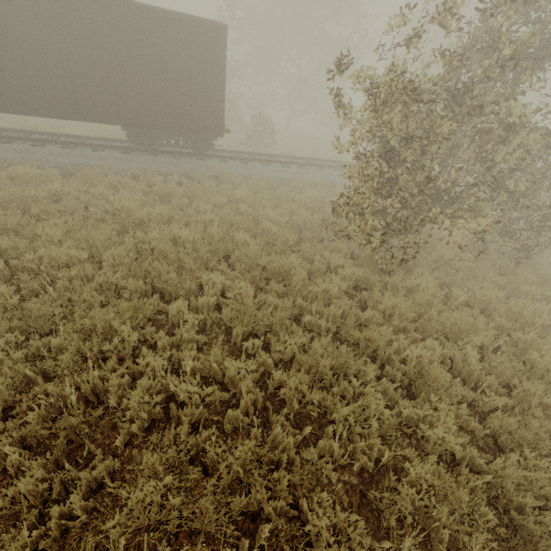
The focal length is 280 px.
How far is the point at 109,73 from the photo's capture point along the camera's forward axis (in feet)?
32.1

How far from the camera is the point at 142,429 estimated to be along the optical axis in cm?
333

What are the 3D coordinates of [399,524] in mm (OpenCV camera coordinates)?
(1310, 2643, 2922)

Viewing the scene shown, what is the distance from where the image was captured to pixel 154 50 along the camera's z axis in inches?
385

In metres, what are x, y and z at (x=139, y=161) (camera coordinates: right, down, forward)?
(-5.68, -4.78, 11.54)

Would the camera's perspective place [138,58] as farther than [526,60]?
Yes

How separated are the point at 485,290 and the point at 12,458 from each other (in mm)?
8844

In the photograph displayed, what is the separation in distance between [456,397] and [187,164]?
1146 cm

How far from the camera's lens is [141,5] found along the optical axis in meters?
9.07

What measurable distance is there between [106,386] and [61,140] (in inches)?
482

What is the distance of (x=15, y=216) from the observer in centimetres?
668

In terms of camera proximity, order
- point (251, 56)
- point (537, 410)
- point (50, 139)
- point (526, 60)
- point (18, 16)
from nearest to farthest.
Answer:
point (537, 410) → point (526, 60) → point (18, 16) → point (50, 139) → point (251, 56)

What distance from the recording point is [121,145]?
38.9 feet

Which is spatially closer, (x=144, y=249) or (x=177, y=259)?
(x=177, y=259)

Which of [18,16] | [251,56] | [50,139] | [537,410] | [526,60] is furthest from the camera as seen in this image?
[251,56]

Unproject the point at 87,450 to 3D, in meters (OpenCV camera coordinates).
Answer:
(-2.11, 1.96, 3.09)

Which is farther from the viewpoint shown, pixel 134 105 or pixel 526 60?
pixel 134 105

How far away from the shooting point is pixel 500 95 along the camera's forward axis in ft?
16.7

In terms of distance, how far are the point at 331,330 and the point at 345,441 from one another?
6.46 ft

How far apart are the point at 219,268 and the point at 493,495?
18.3 feet

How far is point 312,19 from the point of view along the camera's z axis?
2122 centimetres

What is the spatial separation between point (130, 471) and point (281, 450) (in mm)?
1652

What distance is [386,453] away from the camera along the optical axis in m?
3.04
